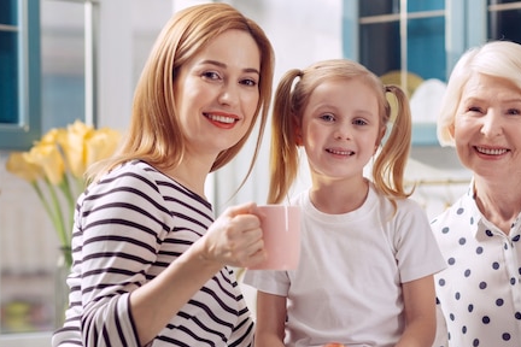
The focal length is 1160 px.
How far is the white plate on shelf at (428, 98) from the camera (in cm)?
366.4
